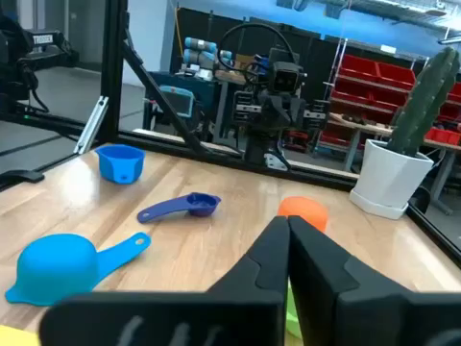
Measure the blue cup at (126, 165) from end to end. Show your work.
Physical size ≈ 6.9 cm
Opposite edges: (99, 160), (141, 168)
Size in pixels = √((141 − 99)² + (168 − 160)²) = 43 px
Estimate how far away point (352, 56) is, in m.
3.778
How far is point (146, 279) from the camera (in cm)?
33.4
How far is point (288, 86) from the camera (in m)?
0.578
